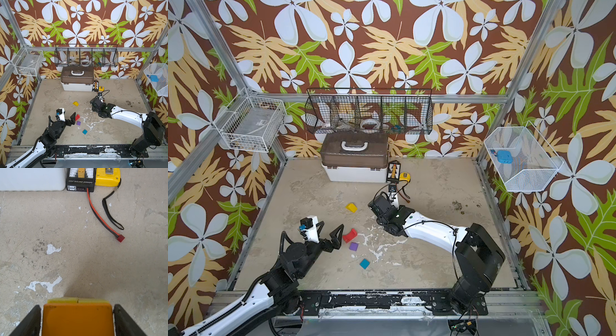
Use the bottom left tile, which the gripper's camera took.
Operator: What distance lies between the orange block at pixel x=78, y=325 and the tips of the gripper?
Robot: Looks like 10 mm.
